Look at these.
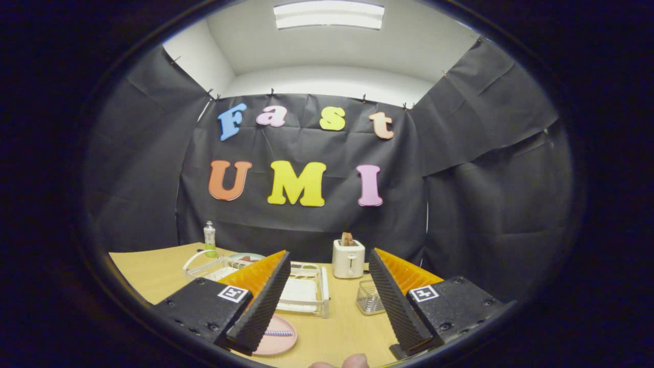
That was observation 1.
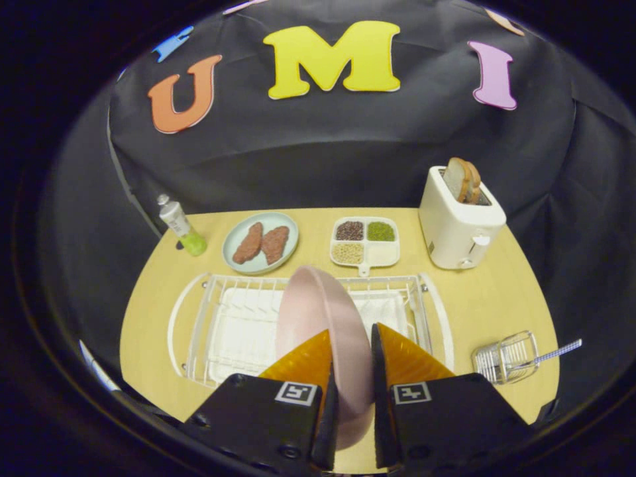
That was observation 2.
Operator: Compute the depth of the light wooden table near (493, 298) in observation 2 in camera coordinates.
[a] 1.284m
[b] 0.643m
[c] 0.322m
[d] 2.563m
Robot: [c]
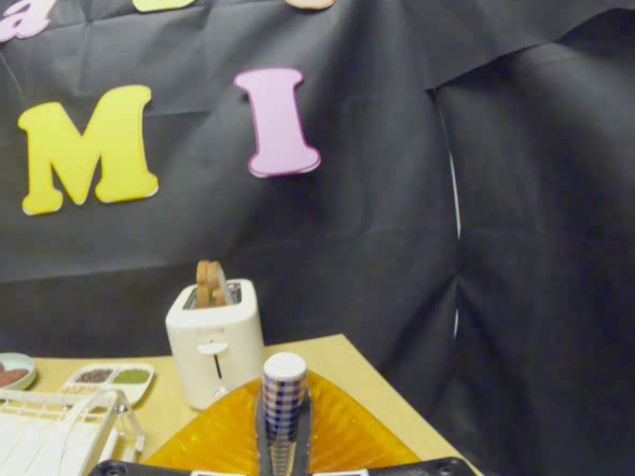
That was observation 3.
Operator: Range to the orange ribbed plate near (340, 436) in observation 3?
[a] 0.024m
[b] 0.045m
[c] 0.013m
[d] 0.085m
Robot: [d]
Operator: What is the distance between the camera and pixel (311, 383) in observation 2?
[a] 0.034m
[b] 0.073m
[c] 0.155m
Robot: [b]
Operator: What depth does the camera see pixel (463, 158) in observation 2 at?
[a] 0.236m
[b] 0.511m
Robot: [b]
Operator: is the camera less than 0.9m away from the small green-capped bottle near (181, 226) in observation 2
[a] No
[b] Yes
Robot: [b]
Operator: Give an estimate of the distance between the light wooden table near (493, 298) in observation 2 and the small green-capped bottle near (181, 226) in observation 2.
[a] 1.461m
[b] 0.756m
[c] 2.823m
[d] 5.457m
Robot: [b]
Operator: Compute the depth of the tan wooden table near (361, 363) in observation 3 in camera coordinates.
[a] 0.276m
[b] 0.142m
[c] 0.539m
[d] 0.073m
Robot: [c]
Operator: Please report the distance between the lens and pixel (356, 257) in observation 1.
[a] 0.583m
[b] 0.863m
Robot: [a]
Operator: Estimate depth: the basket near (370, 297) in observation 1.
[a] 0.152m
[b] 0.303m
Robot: [b]
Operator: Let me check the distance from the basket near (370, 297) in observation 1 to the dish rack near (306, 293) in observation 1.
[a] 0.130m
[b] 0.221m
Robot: [b]
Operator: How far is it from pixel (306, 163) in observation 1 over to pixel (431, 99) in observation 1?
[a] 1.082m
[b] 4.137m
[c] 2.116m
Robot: [a]
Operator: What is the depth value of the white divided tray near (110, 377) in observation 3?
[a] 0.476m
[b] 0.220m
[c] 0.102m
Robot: [a]
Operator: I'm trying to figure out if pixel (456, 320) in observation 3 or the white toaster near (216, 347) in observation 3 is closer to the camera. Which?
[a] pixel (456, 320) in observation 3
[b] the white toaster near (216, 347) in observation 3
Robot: [b]
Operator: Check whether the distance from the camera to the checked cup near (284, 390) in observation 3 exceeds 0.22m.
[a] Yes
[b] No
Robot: [b]
